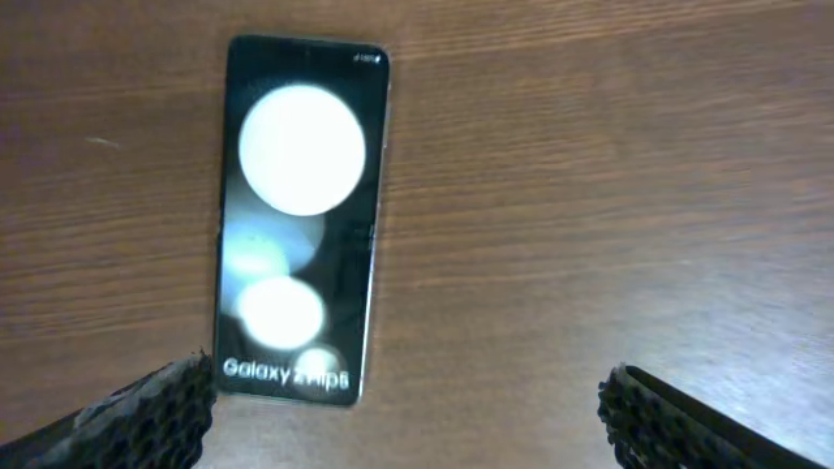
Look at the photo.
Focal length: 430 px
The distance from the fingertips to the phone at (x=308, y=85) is 14.3 cm.
